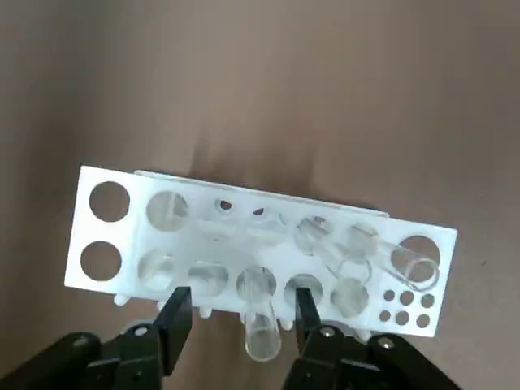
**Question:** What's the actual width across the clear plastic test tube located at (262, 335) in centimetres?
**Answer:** It's about 1.5 cm across.

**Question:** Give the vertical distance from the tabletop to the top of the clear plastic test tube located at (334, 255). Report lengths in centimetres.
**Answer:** It reaches 10.1 cm.

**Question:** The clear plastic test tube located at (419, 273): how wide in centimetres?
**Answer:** 1.7 cm

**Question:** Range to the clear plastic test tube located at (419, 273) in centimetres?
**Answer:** That's 19.1 cm.

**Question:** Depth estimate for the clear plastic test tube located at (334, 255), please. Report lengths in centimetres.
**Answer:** Roughly 17.9 cm.

